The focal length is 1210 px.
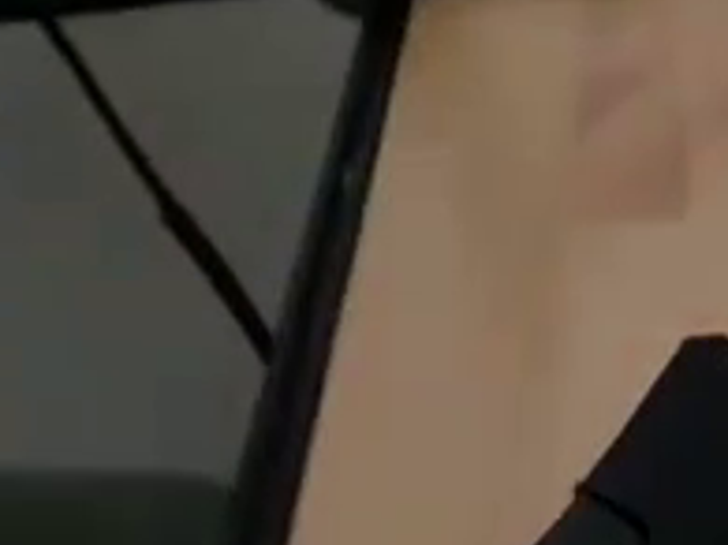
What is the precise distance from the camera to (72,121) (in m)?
2.01

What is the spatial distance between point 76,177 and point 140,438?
1.786ft

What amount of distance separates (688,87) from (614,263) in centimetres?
9.5

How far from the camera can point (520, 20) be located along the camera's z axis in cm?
52.2

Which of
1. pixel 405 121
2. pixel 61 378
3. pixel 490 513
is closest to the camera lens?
pixel 490 513

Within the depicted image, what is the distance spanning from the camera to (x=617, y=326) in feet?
1.28

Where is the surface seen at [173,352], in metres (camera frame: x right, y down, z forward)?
(-0.223, 0.096, 1.581)

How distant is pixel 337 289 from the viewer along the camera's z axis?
44.3 centimetres

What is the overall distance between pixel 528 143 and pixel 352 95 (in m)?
0.09

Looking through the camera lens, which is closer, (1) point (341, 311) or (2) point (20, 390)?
(1) point (341, 311)

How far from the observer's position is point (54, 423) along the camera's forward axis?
155.3 cm

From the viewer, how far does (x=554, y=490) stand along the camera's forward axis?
0.36m

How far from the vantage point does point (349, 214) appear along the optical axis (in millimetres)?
468

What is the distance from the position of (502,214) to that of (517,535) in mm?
134

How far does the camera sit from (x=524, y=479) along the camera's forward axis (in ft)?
1.19

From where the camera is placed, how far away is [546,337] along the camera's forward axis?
1.300ft

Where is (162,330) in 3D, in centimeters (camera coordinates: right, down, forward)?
(-24.1, 7.0, 161.2)

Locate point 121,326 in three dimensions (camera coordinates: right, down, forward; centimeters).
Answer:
(-29.5, 6.5, 164.1)

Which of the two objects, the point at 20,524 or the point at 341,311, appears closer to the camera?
the point at 341,311

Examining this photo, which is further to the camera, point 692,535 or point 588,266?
point 588,266

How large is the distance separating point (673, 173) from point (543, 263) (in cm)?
6.0

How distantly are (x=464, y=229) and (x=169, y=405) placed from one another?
1.12 m

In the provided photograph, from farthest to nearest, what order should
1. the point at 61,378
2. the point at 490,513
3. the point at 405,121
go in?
the point at 61,378, the point at 405,121, the point at 490,513
